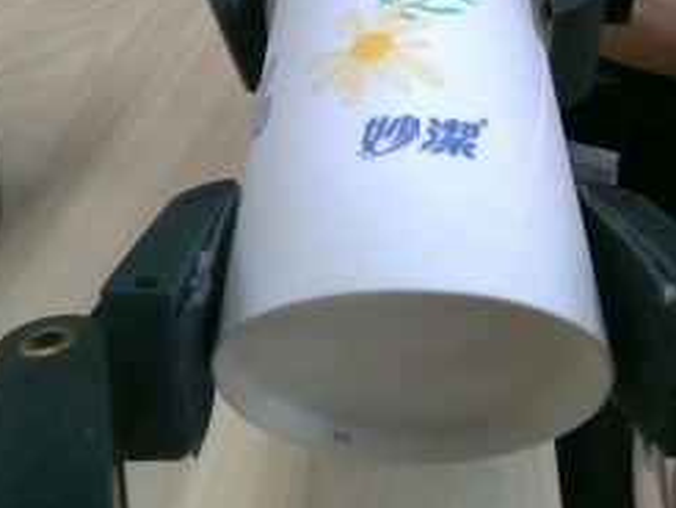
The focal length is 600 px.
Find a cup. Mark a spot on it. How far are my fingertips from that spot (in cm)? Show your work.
Where the fingertips would meet: pixel (396, 224), depth ≈ 11.4 cm
Cup: pixel (412, 346), depth ≈ 7.2 cm
Forward = object depth − fingertip depth = 7.2 − 11.4 = -4.2 cm
Right of the fingertips ≈ -0.2 cm
Down from the fingertips ≈ 1.2 cm
Total distance = √(forward² + right² + down²) = √((-4.2)² + (-0.2)² + 1.2²) = 4.4 cm
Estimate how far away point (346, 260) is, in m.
0.066
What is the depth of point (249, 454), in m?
0.175
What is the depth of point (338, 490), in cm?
17.5
